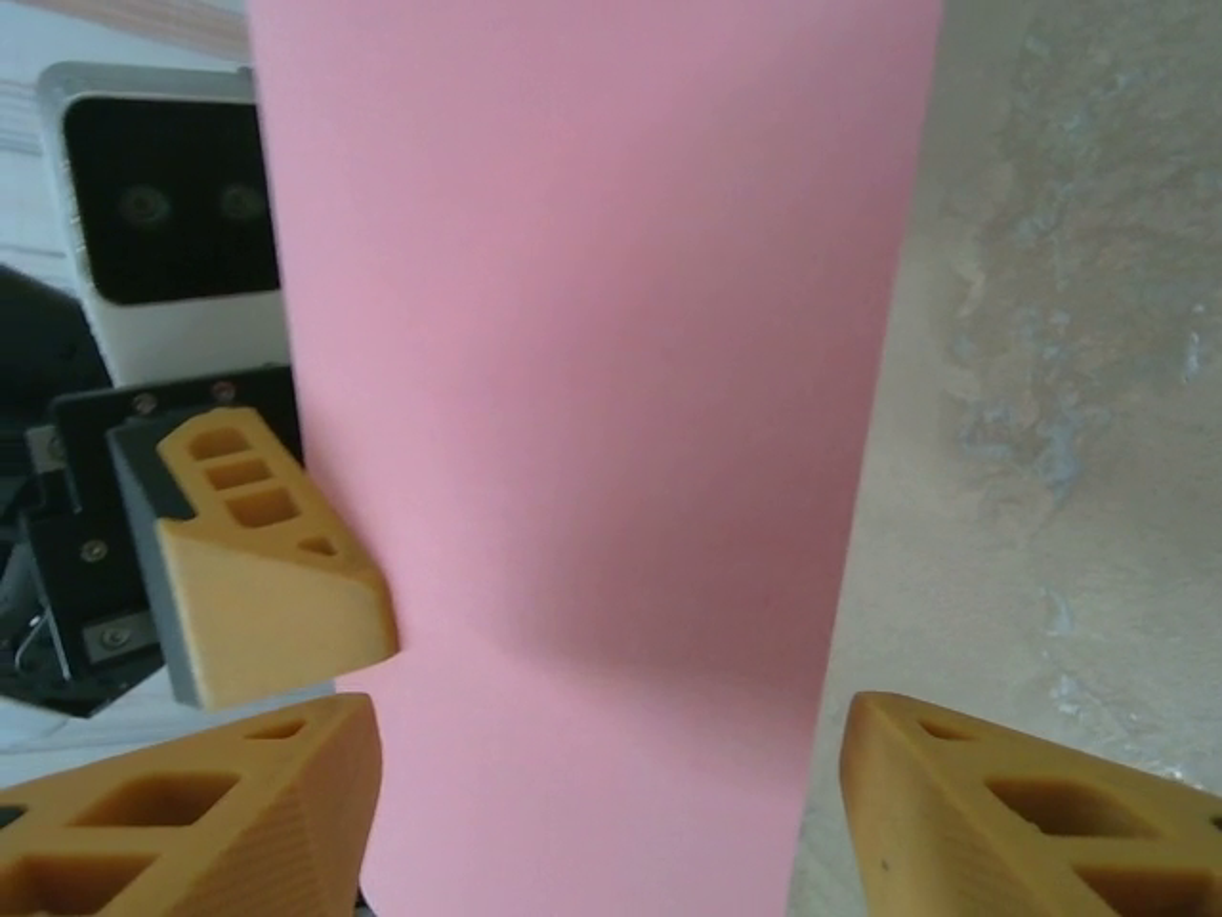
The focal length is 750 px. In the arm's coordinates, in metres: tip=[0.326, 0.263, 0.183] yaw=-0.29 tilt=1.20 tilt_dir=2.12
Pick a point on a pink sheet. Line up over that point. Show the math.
Pink sheet: pixel (592, 237)
Going straight down, the gripper lands at: (679, 720)
Offset right in the picture ≈ 0.018 m, after correcting for the viewing angle (in raw pixels, the point is left of the landing spot)
Offset up in the picture ≈ 0.054 m
Picture right, in the arm's axes = (cos(yaw), sin(yaw)) = (cos(-0.29), sin(-0.29)) = (0.958, -0.286)
Picture up, in the arm's axes = (-sin(yaw), cos(yaw)) = (0.286, 0.958)
Move = offset right × picture right + offset up × picture up = 0.018 × (0.958, -0.286) + 0.054 × (0.286, 0.958) = (0.033, 0.047) m
Target = tip + move = (0.326, 0.263) + (0.033, 0.047) = (0.359, 0.310) m
Length of the move = √(0.033² + 0.047²) = 0.057 m
Lined up before the move (within 0.02 m)? 0.057 ≥ 0.02, so no
